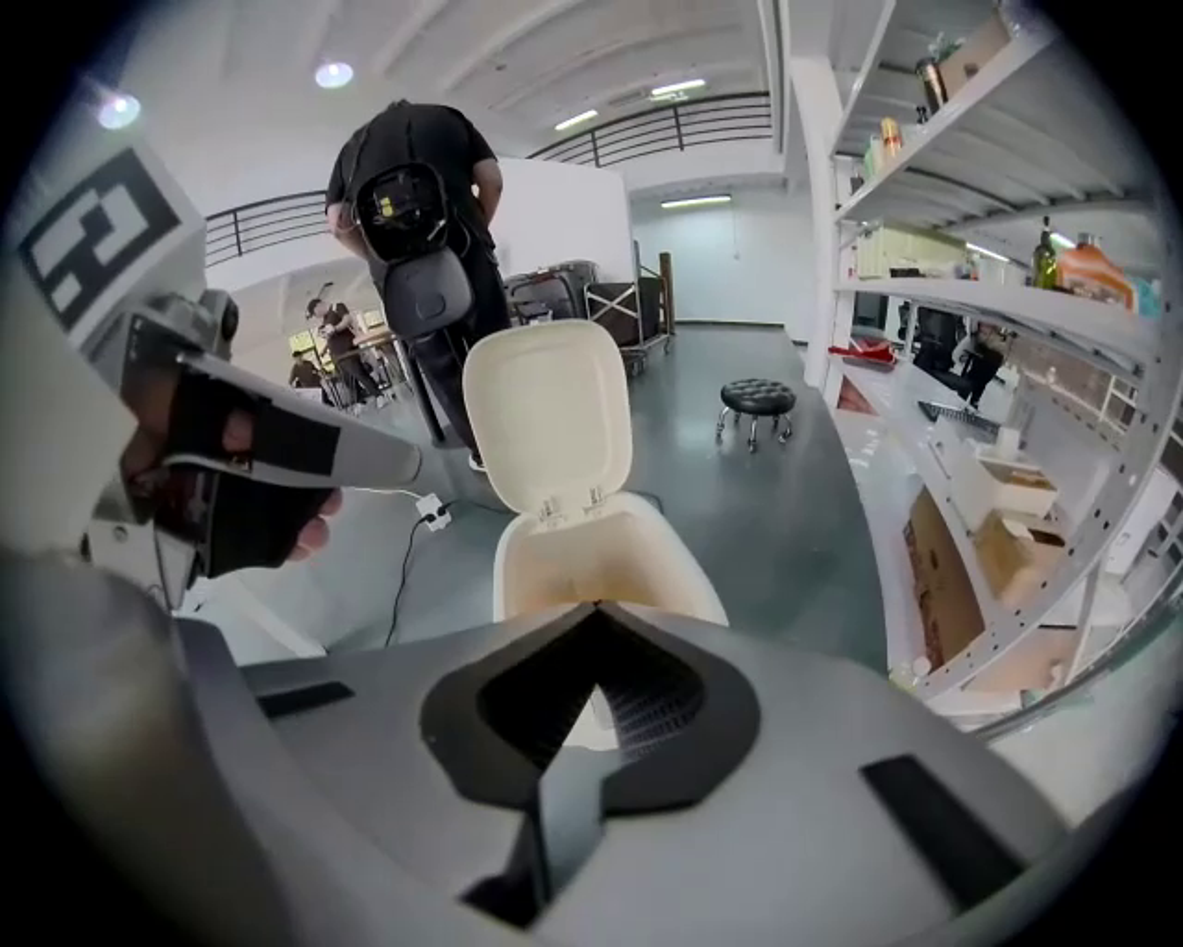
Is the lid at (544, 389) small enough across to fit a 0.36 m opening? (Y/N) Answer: Y
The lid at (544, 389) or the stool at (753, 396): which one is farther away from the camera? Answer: stool
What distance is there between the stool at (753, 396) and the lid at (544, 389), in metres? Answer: 1.043
